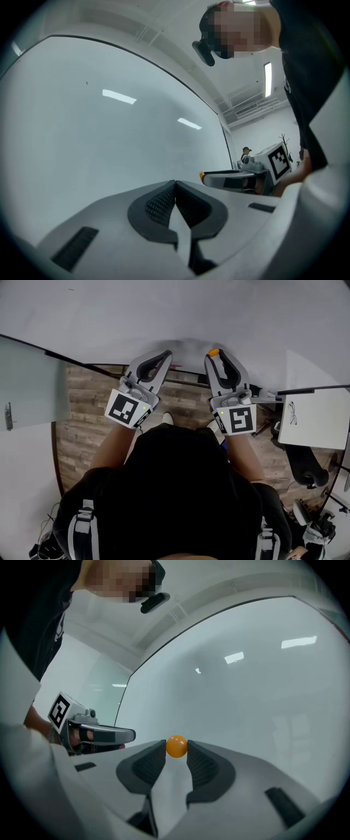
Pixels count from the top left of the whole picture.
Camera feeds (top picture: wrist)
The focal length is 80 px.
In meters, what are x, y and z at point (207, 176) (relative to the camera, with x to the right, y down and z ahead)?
(0.065, 0.075, 0.156)

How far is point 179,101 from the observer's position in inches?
12.04

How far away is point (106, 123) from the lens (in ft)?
0.413

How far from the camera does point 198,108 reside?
1.374 feet

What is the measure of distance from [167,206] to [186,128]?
23.5cm

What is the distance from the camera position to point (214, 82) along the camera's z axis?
1953 millimetres

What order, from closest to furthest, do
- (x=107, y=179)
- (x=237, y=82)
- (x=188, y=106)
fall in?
1. (x=107, y=179)
2. (x=188, y=106)
3. (x=237, y=82)

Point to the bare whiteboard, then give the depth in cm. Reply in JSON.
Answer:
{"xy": [109, 126], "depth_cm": 12.8}

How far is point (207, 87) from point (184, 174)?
286.9cm

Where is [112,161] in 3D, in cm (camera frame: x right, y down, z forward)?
(-10.6, 3.6, 11.7)

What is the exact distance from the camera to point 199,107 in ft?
1.414

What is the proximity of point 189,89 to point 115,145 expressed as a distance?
1.551 ft

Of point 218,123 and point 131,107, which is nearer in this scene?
point 131,107

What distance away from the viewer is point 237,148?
3050mm

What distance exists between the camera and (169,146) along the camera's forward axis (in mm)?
210

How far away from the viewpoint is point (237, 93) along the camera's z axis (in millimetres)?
2243

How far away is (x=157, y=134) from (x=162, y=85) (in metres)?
0.205

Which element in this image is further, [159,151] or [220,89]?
[220,89]
